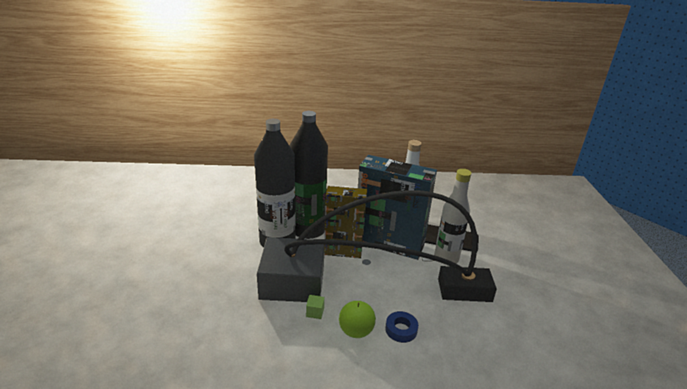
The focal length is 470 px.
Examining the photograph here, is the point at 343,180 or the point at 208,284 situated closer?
the point at 208,284

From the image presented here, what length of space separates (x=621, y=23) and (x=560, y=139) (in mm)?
370

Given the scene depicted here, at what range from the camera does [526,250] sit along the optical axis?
1151mm

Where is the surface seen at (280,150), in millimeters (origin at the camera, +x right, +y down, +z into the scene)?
(-132, -93, 985)

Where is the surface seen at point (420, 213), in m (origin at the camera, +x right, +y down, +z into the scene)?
(0.170, 0.042, 1.034)

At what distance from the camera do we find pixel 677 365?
87.0 centimetres

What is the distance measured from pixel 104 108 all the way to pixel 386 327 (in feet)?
3.60

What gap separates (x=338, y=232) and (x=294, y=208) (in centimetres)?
11.7

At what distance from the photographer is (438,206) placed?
1303 millimetres

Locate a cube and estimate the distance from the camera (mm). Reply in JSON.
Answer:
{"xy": [315, 306], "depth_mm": 915}

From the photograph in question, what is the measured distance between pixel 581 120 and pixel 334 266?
963 millimetres

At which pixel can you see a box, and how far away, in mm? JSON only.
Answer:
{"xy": [396, 212], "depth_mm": 1056}

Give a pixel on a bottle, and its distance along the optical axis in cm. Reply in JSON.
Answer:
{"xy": [275, 185], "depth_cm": 100.9}

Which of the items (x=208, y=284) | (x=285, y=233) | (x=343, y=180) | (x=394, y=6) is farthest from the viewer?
(x=343, y=180)

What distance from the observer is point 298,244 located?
93.1cm

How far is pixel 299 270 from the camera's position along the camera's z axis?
939mm

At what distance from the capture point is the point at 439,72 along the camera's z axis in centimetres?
138.7

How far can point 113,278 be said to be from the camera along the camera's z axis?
1002mm

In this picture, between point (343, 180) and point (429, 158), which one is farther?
point (429, 158)

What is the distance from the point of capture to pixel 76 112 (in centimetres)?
143.0
